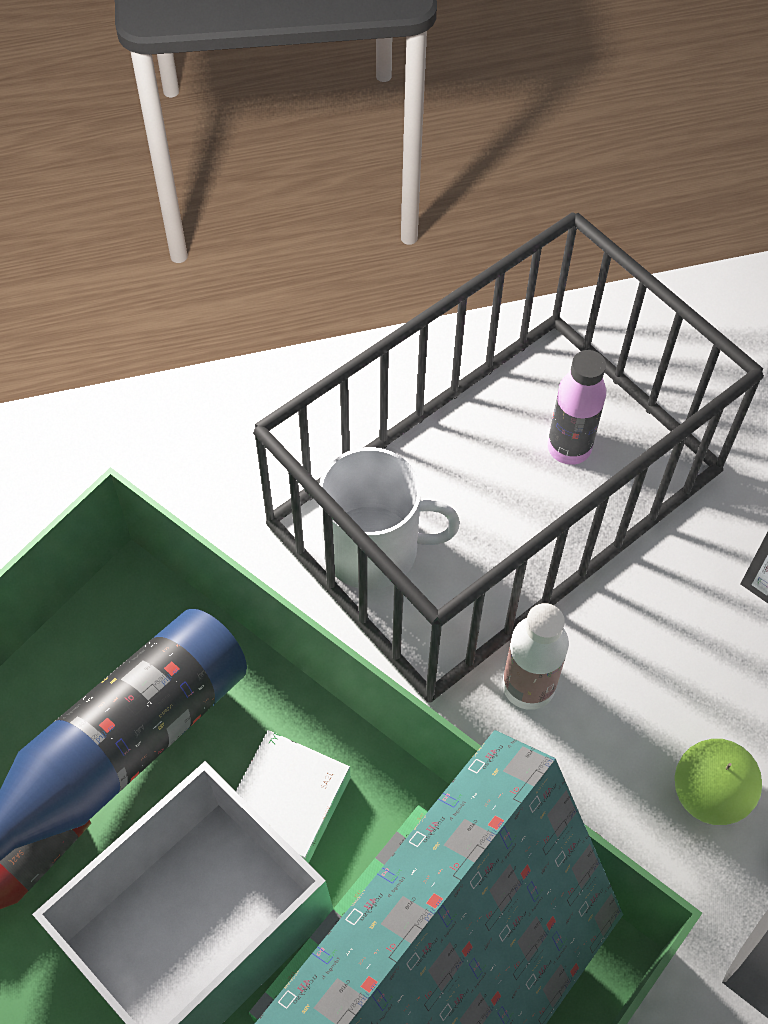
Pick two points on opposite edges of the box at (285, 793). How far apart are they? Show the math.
True size: about 8.0 cm
Edges: (245, 773), (331, 816)
Size in pixels = sqrt((331 - 245)^2 + (816 - 773)^2) = 96 px
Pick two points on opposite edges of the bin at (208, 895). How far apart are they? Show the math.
True size: about 16.8 cm
Edges: (99, 993), (278, 834)
Size in pixels = sqrt((278 - 99)^2 + (993 - 834)^2) = 239 px
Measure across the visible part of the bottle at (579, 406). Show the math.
True size: about 4.2 cm
Edges: (556, 401), (601, 412)
Size in pixels = sqrt((601 - 556)^2 + (412 - 401)^2) = 46 px
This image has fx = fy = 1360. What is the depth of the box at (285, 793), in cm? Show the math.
Depth = focal length * true size / size in pixels = 1360 * 8.0 / 96 = 113.3 cm
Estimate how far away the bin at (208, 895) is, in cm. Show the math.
Depth = focal length * true size / size in pixels = 1360 * 16.8 / 239 = 95.6 cm
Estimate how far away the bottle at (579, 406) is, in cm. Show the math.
Depth = focal length * true size / size in pixels = 1360 * 4.2 / 46 = 124.2 cm
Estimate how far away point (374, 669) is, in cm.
107.5
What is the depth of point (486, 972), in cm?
90.3
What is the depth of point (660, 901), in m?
1.01
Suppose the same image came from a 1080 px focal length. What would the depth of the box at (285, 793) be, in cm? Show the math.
Depth = focal length * true size / size in pixels = 1080 * 8.0 / 96 = 90.0 cm
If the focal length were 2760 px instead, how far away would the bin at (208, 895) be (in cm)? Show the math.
Depth = focal length * true size / size in pixels = 2760 * 16.8 / 239 = 194.0 cm
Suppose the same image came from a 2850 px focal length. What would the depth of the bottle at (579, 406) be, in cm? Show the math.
Depth = focal length * true size / size in pixels = 2850 * 4.2 / 46 = 260.2 cm
